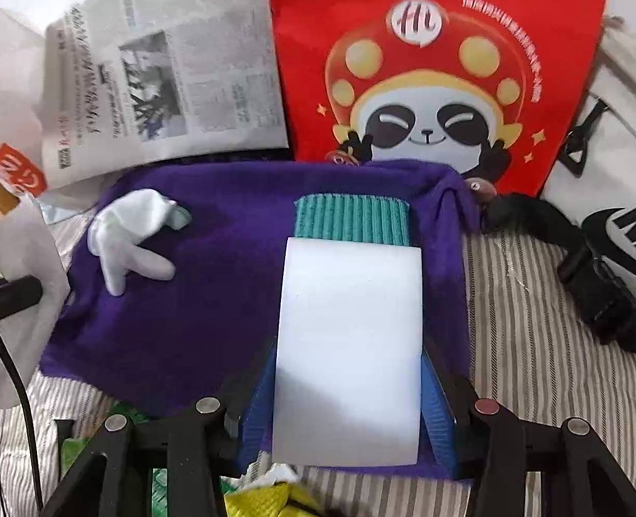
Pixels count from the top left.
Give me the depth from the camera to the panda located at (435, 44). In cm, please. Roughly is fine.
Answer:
17 cm
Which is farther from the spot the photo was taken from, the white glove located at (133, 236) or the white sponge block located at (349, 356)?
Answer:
the white glove
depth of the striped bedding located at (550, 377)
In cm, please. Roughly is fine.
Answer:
17 cm
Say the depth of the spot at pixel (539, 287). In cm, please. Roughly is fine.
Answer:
21 cm
